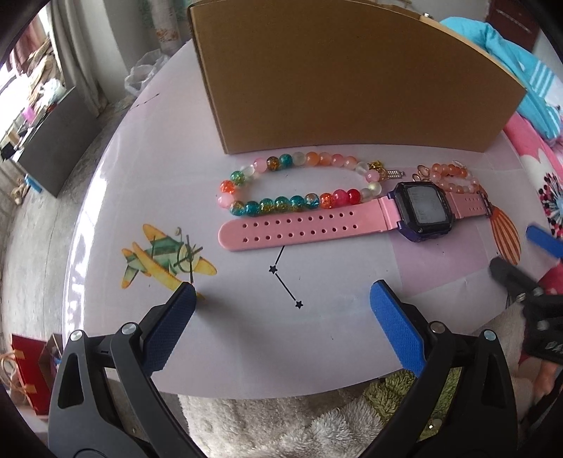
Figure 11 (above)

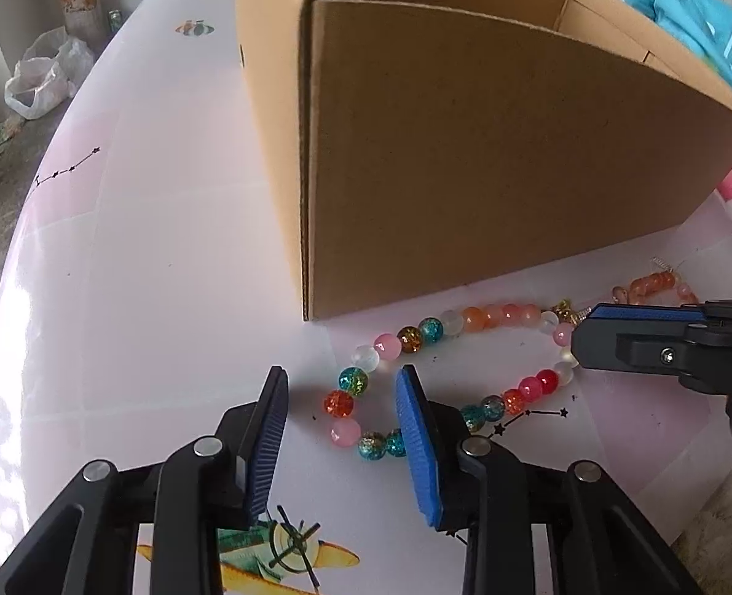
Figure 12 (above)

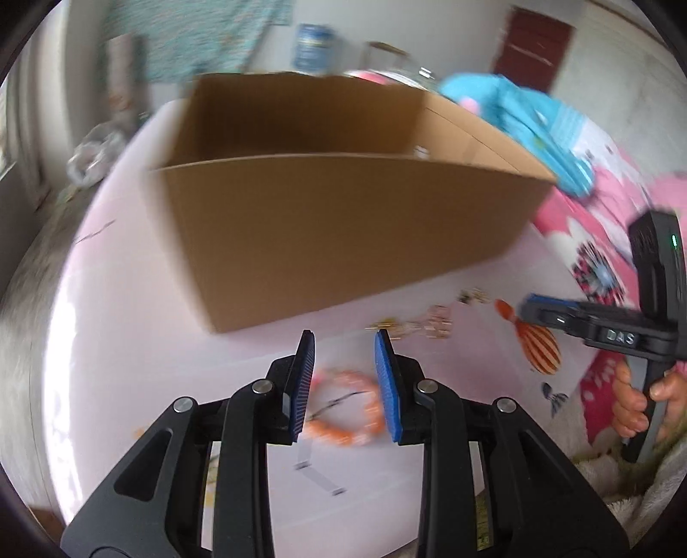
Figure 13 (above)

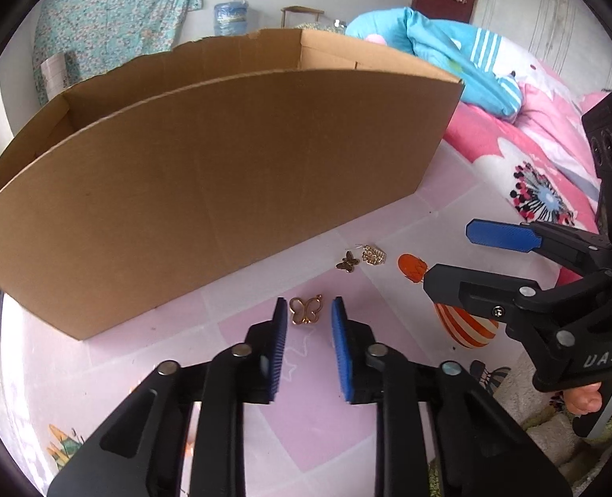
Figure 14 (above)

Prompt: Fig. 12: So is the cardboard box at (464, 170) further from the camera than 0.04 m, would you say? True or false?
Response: true

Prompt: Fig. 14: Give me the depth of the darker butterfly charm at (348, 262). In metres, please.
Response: approximately 0.158 m

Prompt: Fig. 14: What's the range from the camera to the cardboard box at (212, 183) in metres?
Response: approximately 0.085 m

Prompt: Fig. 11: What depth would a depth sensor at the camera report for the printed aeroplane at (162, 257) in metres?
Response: approximately 0.131 m

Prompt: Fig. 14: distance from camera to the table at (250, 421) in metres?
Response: approximately 0.099 m

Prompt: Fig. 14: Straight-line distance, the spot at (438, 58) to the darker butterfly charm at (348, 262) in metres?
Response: approximately 0.533 m

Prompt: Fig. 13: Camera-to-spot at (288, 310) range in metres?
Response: approximately 0.156 m

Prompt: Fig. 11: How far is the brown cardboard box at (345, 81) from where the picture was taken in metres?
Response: approximately 0.124 m

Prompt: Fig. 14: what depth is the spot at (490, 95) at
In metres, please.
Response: approximately 0.336 m

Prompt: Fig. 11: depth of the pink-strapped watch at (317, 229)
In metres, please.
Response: approximately 0.136 m

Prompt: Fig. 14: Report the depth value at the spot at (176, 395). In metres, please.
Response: approximately 0.057 m

